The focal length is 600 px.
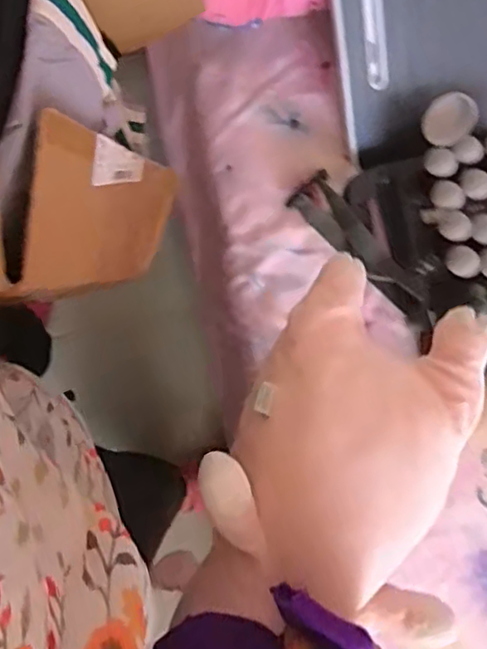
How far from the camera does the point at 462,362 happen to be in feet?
1.790

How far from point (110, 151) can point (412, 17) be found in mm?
463

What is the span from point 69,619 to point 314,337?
10.65 inches

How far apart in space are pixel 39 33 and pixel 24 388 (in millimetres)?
261

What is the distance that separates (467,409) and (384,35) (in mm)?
454

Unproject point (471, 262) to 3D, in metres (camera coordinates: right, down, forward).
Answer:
(0.265, -0.083, 0.737)

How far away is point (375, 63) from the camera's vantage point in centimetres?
72.7

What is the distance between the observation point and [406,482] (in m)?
0.507

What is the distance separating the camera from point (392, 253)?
797mm

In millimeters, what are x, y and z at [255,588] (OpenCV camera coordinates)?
(6, 180, 509)

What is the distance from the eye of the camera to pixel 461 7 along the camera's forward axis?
741 millimetres

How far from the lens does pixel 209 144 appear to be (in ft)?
2.680

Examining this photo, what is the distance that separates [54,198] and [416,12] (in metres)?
0.565

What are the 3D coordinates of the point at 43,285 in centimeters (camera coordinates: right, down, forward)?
(-14.4, -3.2, 43.1)

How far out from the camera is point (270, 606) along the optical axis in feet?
1.663

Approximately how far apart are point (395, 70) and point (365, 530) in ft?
1.763

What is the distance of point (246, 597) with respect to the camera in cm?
50.9

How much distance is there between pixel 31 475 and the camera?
0.344 metres
